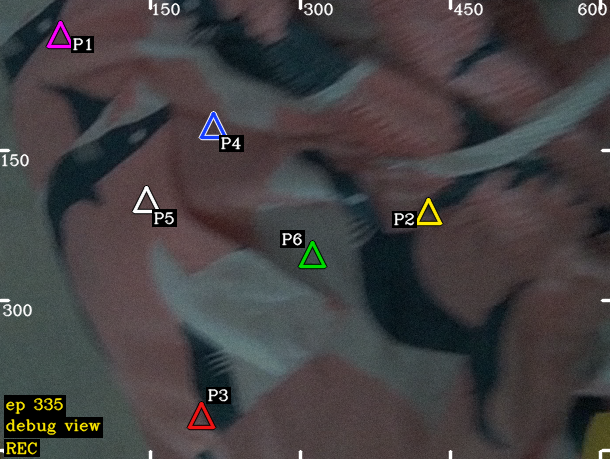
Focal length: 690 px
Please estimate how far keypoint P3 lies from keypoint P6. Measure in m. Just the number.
0.079
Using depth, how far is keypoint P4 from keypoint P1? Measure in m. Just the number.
0.078
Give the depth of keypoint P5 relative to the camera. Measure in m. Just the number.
0.214
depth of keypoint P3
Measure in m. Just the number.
0.250
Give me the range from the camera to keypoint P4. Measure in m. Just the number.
0.206
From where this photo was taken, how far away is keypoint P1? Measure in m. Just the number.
0.239
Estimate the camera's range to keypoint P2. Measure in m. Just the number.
0.199
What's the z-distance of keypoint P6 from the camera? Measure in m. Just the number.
0.216
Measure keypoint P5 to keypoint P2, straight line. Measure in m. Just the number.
0.086
